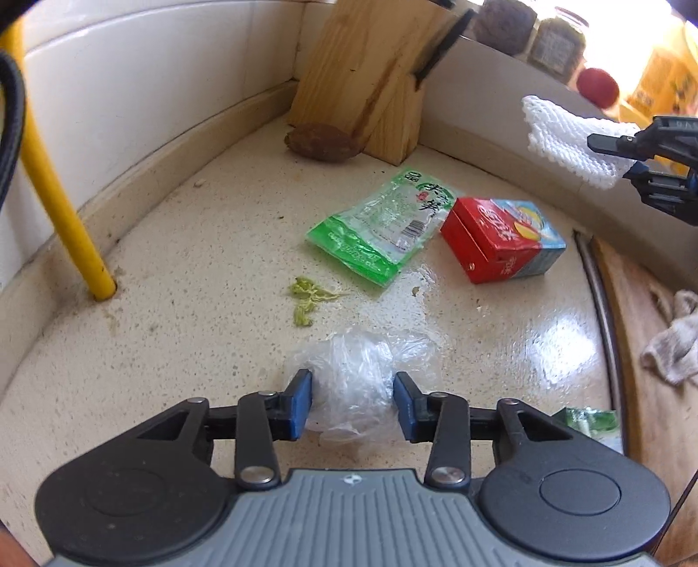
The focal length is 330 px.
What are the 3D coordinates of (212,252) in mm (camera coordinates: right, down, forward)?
(-102, -35, 219)

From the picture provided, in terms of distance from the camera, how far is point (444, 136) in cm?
38.4

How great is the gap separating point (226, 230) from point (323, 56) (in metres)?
0.228

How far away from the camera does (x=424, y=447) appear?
0.541 feet

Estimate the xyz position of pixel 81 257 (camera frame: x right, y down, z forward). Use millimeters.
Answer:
(-166, -26, 148)

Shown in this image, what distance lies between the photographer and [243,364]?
17.5 centimetres

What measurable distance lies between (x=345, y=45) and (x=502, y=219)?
240 mm

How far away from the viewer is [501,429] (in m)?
0.078

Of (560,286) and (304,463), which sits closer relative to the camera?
(304,463)

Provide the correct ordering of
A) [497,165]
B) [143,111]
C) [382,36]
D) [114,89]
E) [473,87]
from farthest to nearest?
[497,165], [473,87], [382,36], [143,111], [114,89]

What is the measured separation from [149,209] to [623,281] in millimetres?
501

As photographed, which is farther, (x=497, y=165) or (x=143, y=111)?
(x=497, y=165)

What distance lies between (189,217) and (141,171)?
0.193ft

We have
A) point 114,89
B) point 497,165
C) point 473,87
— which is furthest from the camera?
point 497,165

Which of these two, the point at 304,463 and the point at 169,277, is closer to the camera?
the point at 304,463

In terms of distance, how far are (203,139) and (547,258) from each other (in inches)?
13.60

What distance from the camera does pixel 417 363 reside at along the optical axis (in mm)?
146

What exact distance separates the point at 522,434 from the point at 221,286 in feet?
0.627

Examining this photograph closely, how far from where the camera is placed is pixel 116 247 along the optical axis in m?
0.203

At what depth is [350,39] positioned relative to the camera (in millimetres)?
257

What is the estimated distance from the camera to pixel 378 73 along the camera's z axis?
0.277 meters

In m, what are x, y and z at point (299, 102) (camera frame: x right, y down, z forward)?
(-0.064, -0.237, 0.336)

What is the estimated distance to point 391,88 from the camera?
28.3 cm
